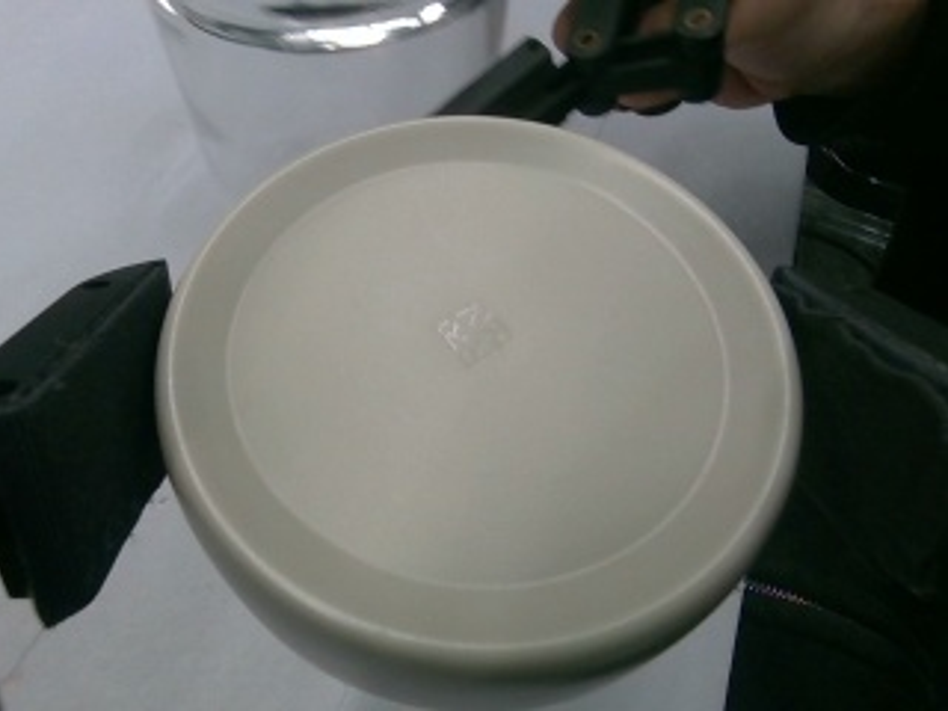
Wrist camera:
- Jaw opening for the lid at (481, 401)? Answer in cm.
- 7.4 cm
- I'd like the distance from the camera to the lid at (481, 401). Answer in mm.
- 77 mm
